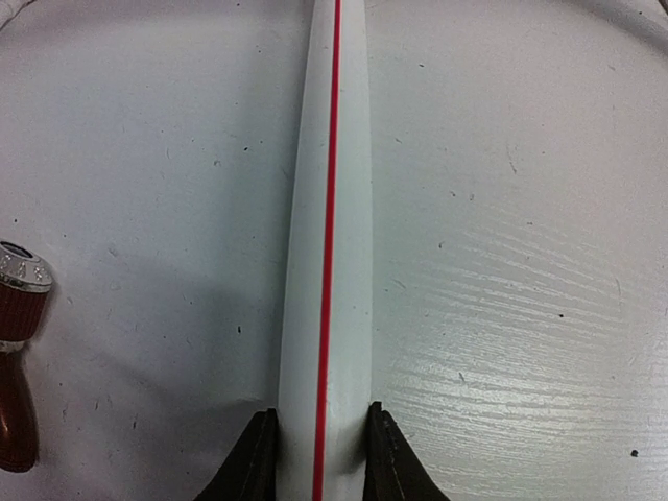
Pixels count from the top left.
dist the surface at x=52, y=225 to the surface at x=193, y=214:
7 cm
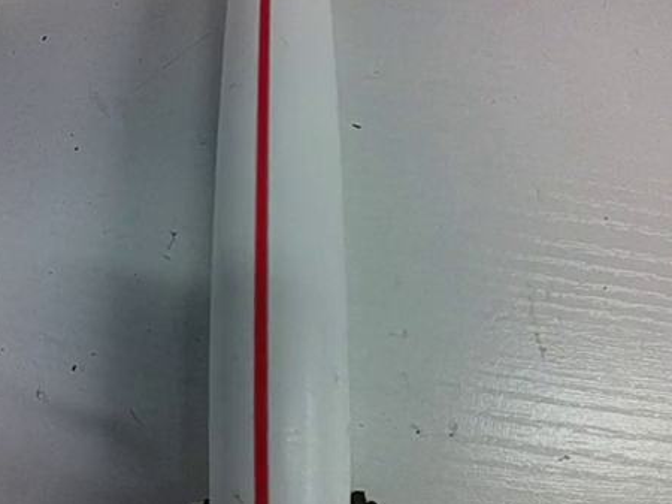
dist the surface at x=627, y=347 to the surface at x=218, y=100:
11 cm
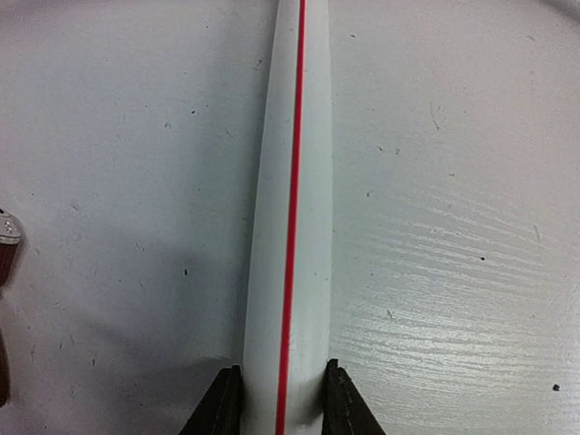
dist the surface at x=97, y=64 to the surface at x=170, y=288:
14 cm
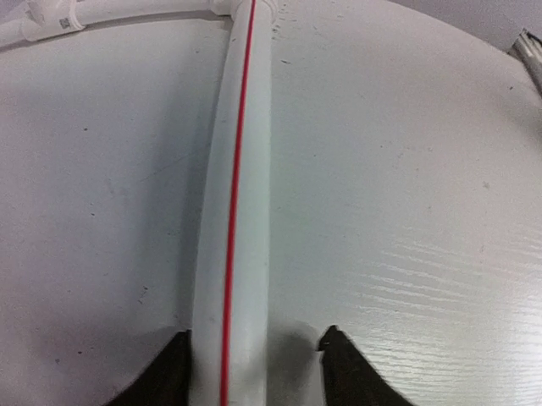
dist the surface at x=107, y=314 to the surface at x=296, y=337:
8 cm
